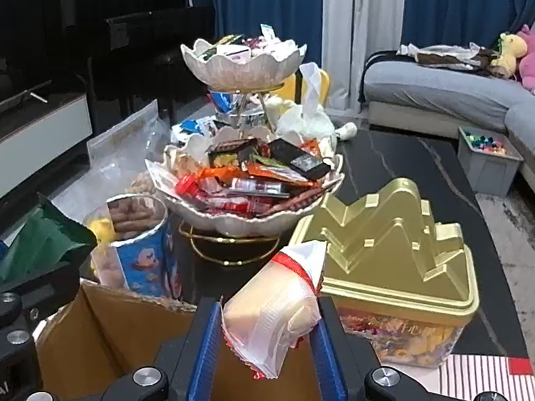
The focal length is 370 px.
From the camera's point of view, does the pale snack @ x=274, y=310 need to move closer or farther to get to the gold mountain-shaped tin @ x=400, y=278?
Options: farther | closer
farther
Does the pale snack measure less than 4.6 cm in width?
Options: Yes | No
Yes
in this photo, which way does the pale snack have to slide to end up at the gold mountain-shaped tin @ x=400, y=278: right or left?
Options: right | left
right
